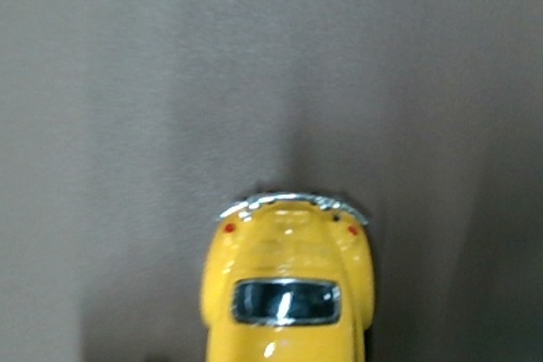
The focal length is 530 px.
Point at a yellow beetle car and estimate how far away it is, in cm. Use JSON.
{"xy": [287, 286], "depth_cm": 11.9}
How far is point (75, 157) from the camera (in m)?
0.131
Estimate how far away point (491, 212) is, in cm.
13.5
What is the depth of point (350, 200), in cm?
13.4
